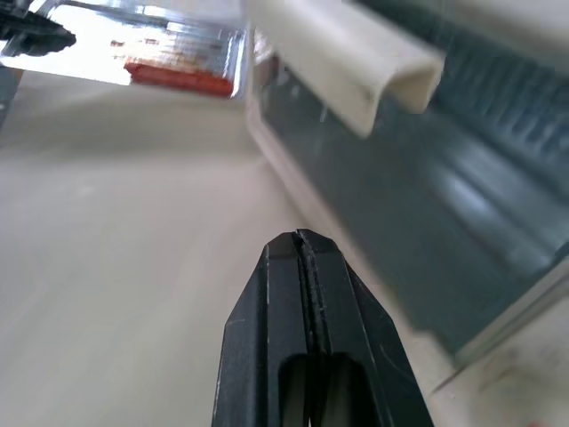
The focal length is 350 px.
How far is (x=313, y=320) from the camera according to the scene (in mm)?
63

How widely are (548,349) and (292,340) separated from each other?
120 millimetres

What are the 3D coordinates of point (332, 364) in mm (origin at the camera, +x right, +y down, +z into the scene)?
(9, 25, 58)

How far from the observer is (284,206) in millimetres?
292

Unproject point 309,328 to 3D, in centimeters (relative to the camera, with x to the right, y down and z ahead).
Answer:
(0.5, 2.1, 6.2)

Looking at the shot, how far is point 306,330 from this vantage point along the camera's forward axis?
0.202 ft

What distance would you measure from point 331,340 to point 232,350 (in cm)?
1.7

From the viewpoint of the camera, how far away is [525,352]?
0.440ft

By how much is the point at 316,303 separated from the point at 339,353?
0.034 feet

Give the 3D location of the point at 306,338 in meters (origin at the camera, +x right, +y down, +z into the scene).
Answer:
(0.004, 0.021, 0.060)

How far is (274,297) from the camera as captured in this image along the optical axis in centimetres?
6.6

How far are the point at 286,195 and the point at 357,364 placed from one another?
0.249m

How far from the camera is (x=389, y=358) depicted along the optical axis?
0.058 metres

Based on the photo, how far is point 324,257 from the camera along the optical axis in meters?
0.075

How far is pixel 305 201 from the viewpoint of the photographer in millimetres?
258

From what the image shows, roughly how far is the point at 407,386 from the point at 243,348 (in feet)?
0.090

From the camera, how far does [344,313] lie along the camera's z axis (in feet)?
0.207
